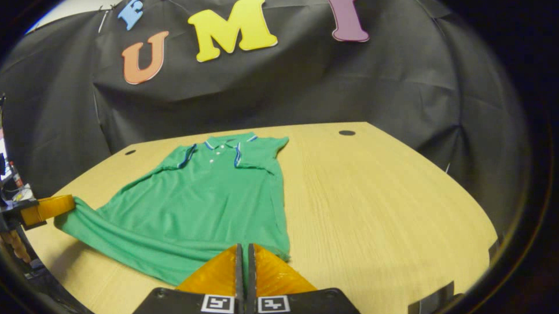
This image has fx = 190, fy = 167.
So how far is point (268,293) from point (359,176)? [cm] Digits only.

30.8

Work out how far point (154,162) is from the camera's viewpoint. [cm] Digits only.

49.4

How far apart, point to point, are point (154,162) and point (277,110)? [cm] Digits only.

51.4

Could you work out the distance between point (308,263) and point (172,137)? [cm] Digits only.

89.4

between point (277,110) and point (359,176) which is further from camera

point (277,110)

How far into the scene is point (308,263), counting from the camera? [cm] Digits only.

17.3

